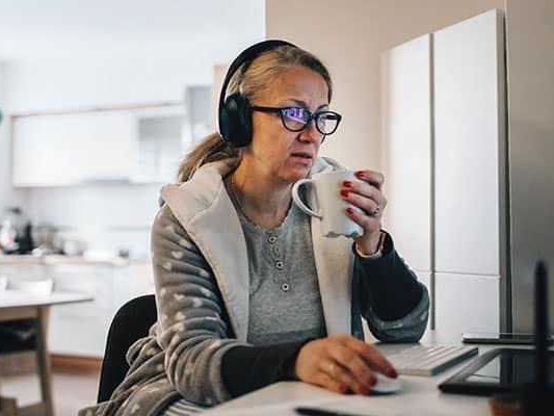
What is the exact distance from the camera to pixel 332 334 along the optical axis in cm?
140

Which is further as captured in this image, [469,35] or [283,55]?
[469,35]

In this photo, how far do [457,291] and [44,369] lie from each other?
2.81m

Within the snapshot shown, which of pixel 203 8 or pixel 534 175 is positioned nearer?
pixel 534 175

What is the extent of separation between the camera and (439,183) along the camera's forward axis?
228 cm

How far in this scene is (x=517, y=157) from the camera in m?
1.93

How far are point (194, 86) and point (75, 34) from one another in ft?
3.37

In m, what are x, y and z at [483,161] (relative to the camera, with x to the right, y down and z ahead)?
(0.53, -0.12, 2.04)

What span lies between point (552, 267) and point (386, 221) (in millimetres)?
1017

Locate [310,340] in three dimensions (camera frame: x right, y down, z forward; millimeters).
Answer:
(44, 178, 1052)

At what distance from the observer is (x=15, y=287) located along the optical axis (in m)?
5.53

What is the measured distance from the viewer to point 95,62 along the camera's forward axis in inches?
272

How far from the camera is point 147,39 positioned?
6.26m

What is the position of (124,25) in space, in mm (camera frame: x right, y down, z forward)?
(-1149, -1373, 5805)

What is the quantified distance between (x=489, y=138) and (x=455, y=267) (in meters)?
0.38

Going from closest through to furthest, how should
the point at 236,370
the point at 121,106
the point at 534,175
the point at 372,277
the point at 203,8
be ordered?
the point at 236,370
the point at 372,277
the point at 534,175
the point at 203,8
the point at 121,106

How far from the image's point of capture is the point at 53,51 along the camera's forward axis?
21.7 ft

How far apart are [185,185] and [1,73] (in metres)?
6.36

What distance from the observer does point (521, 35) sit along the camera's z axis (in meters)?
1.92

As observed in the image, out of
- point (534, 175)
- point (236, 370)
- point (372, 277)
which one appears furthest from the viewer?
point (534, 175)

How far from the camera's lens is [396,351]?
1301mm

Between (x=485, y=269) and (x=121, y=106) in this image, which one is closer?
(x=485, y=269)

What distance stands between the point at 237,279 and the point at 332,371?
410 mm
